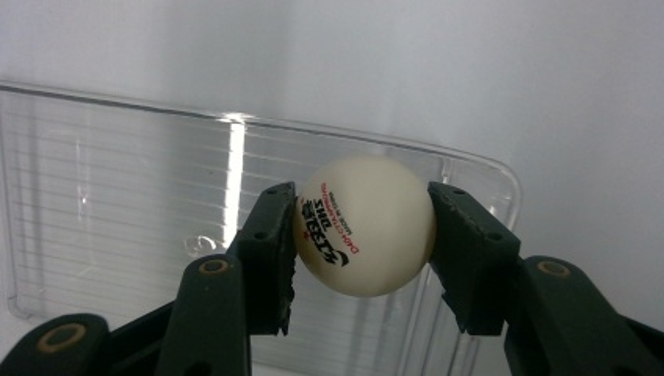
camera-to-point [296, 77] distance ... 17.4 centimetres
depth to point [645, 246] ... 17.7 centimetres
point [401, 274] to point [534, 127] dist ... 13.4 centimetres
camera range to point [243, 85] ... 17.8 centimetres
